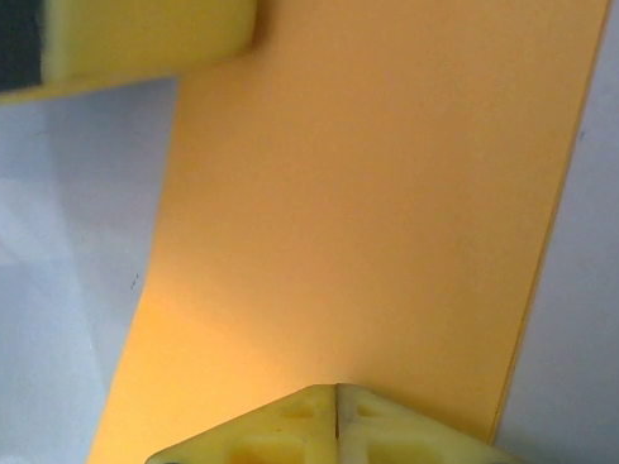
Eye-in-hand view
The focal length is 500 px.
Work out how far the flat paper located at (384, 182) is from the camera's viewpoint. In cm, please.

It's 8.8 centimetres away.

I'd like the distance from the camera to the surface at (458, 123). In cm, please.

I'd say 7.8 centimetres.

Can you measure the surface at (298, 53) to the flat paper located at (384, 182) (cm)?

Roughly 3.4 centimetres.

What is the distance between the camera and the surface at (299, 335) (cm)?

Somewhere near 10.5 centimetres.

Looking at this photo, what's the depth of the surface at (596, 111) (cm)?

Looks like 6.4 centimetres.

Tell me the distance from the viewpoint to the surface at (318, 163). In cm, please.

The depth is 9.9 centimetres.

